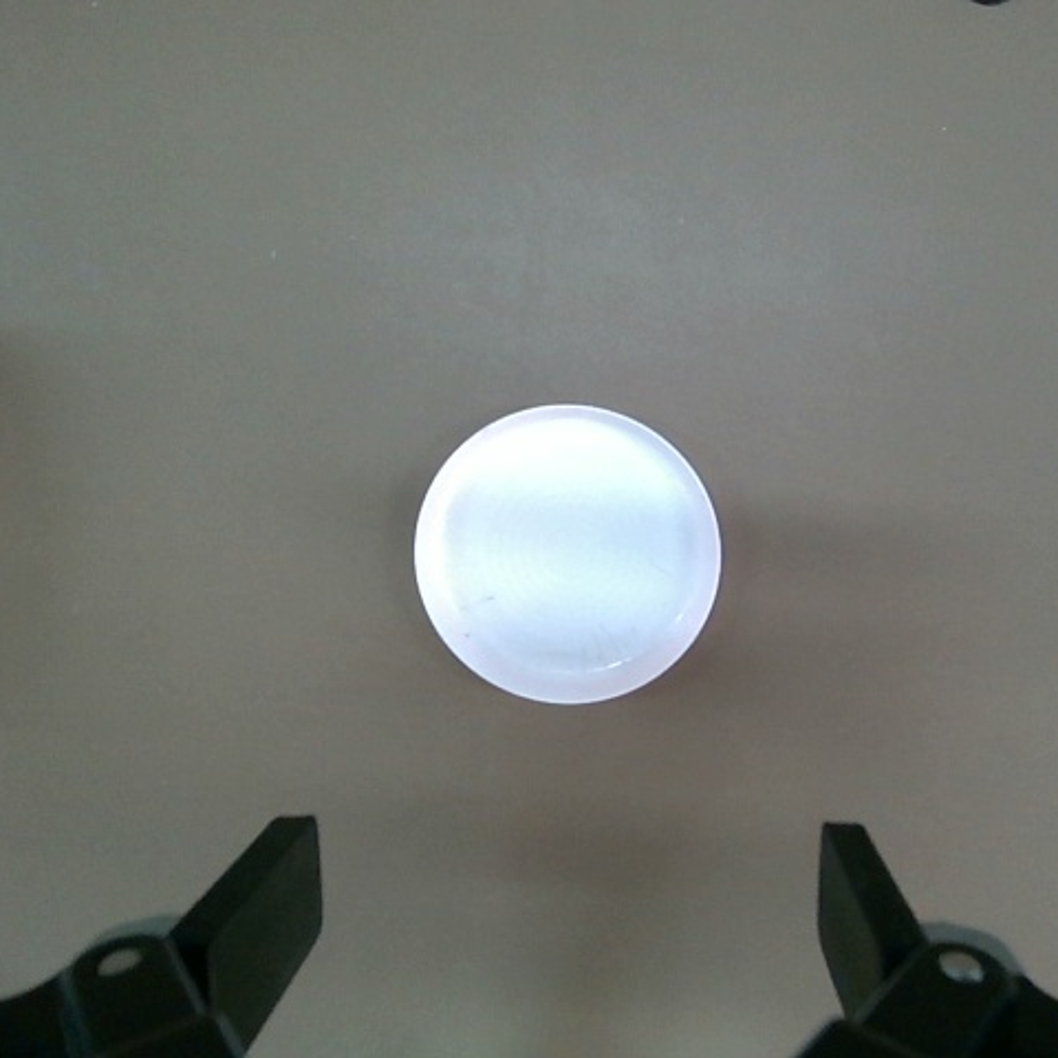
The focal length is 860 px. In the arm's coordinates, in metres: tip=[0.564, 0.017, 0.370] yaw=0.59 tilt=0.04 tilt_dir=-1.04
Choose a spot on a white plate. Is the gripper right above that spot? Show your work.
White plate: pixel (567, 552)
Going straight down, the gripper lands at: (611, 535)
Offset right in the picture: about -0.027 m
Offset up in the picture: about -0.010 m
Picture right, in the arm's axes = (cos(yaw), sin(yaw)) = (cos(0.59), sin(0.59)) = (0.831, 0.556)
Picture up, in the arm's axes = (-sin(yaw), cos(yaw)) = (-0.556, 0.831)
Move = offset right * picture right + offset up * picture up = -0.027 * (0.831, 0.556) + (-0.010) * (-0.556, 0.831) = (-0.017, -0.023) m
Target = tip + move = (0.564, 0.017) + (-0.017, -0.023) = (0.547, -0.006) m
Length of the move = sqrt((-0.017)^2 + (-0.023)^2) = 0.029 m
Lined up (within 0.02 m)? 0.029 >= 0.02, so no
